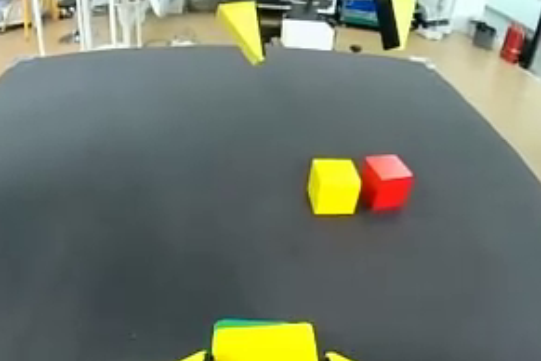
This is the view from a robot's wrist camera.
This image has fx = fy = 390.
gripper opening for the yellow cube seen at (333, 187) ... 3.6 cm
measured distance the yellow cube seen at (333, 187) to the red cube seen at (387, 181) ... 4.3 cm
